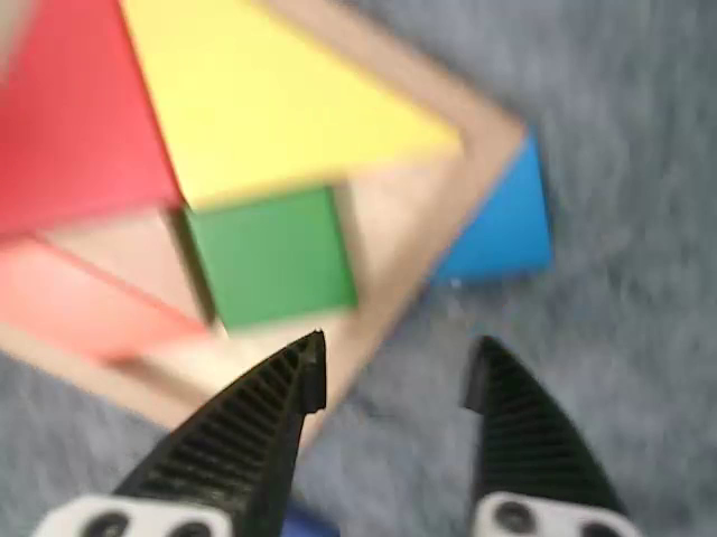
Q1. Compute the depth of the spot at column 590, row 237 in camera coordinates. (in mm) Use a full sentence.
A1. From the lens, the spot at column 590, row 237 is about 136 mm away.

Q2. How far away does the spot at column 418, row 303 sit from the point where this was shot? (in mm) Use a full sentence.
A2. The camera's distance to the spot at column 418, row 303 comes out to 144 mm.

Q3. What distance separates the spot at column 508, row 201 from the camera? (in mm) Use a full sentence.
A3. Measured from the camera, the spot at column 508, row 201 is 125 mm away.

